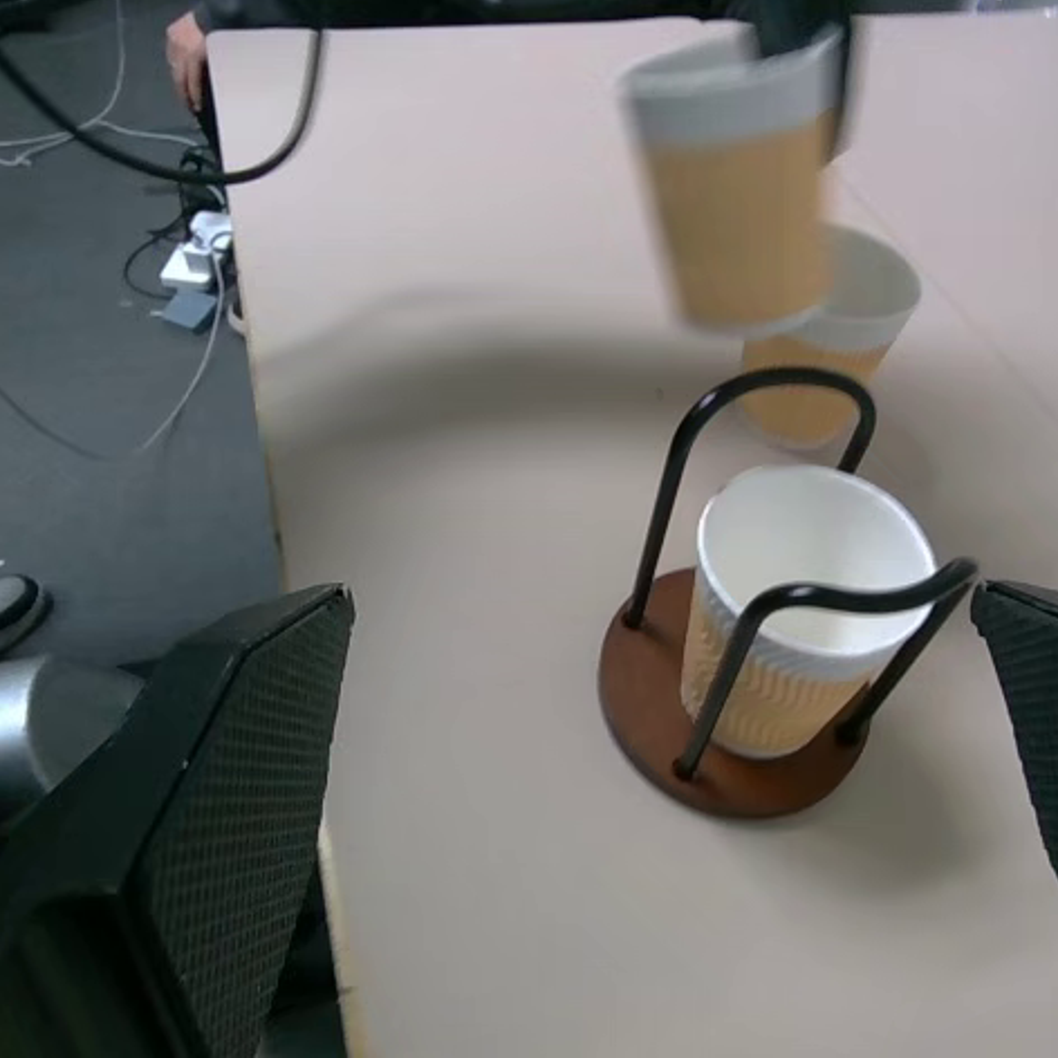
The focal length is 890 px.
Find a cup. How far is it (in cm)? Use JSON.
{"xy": [734, 126], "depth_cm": 25.0}
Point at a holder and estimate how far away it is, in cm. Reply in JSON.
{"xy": [639, 671], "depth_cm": 33.3}
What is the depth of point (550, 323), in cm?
47.0
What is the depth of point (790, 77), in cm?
24.4
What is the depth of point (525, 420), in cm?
42.4
